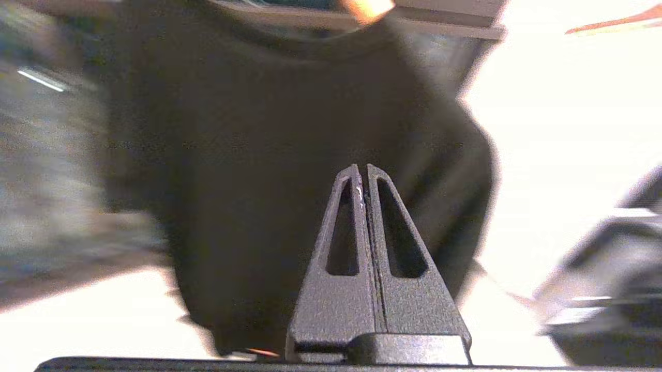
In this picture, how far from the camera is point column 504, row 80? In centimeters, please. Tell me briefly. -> Looking through the camera, point column 504, row 80 is about 145.5 cm away.
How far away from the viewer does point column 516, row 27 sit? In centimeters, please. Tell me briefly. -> Point column 516, row 27 is at a depth of 138.0 cm.
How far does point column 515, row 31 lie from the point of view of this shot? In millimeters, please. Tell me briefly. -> The z-distance from the camera to point column 515, row 31 is 1387 mm.
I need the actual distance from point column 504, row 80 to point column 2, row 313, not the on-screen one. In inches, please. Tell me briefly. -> Point column 504, row 80 and point column 2, row 313 are 73.9 in apart.
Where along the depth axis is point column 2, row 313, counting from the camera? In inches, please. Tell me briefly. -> Point column 2, row 313 appears at a camera distance of 35.5 in.
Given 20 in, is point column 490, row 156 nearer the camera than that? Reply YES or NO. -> YES
